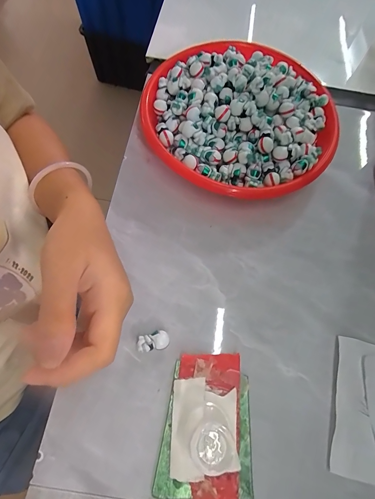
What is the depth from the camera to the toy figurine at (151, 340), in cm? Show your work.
Opposite edges: (136, 343), (169, 338)
Physical span across the line of sight: about 2.6 cm
Span in the image = sqrt((169 - 136)^2 + (343 - 338)^2) = 33 px
Focal length: about 270 px
Distance = focal length * physical span / span in the image = 270 * 2.6 / 33 = 21.3 cm
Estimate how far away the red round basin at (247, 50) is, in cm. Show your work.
Opposite edges: (139, 119), (338, 119)
Physical span across the line of sight: about 19.9 cm
Span in the image = 338 - 139 = 199 px
Distance = focal length * physical span / span in the image = 270 * 19.9 / 199 = 27.0 cm
